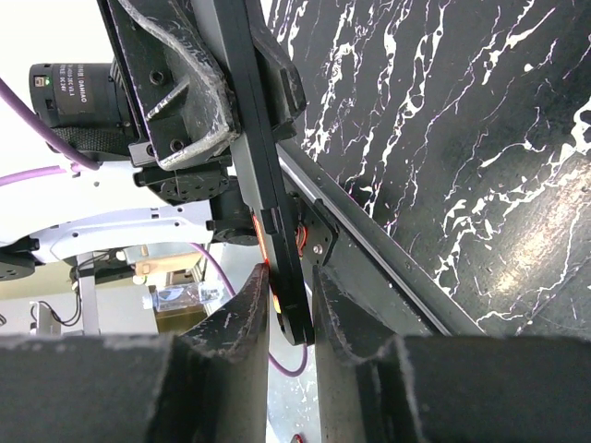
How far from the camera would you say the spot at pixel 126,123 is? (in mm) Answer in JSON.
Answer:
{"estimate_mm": 234}
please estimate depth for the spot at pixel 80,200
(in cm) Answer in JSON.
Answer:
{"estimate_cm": 31.5}
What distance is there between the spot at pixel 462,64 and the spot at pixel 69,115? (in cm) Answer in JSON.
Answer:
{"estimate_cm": 30.8}
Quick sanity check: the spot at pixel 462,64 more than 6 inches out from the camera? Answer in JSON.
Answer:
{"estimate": true}
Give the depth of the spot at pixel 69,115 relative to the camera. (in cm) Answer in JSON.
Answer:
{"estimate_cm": 21.8}
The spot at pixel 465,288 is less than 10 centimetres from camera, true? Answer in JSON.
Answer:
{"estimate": false}
